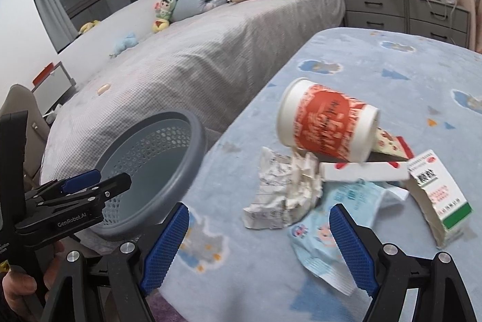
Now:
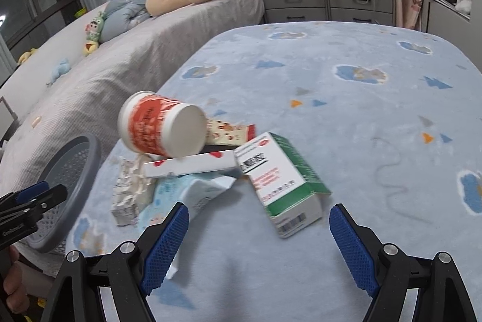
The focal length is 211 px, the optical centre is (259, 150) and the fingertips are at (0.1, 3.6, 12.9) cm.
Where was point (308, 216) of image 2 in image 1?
[460, 231]
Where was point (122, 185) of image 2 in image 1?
[276, 183]
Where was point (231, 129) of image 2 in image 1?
[392, 139]
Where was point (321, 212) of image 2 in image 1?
[463, 228]
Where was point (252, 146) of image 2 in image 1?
[422, 161]
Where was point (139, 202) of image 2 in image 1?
[304, 206]
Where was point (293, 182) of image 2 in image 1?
[459, 201]
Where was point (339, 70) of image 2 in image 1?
[456, 96]
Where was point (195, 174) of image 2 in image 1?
[374, 182]
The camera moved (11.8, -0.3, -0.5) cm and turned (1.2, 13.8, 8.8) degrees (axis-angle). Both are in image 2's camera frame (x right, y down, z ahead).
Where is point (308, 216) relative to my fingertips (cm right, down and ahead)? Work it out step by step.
Same point in image 1: (460, 231)
Lens distortion: too large to triangulate
Depth by eye ~ 15.5 cm
Right of the camera ~ 3.8 cm
Down from the camera ~ 5.2 cm
Offset = (right, down, depth) - fingertips = (3.8, 5.2, 15.5) - (0.1, 3.6, 12.9) = (3.7, 1.6, 2.6) cm
Between the fingers? no
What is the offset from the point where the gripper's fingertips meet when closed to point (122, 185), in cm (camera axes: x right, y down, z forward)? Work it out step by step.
Same point in image 1: (276, 183)
Lens distortion: too large to triangulate
Depth by eye ~ 18.5 cm
Right of the camera ~ -14.4 cm
Down from the camera ~ 3.7 cm
Offset = (right, down, depth) - fingertips = (-14.4, 3.7, 18.5) - (0.1, 3.6, 12.9) = (-14.5, 0.1, 5.6) cm
Between the fingers? no
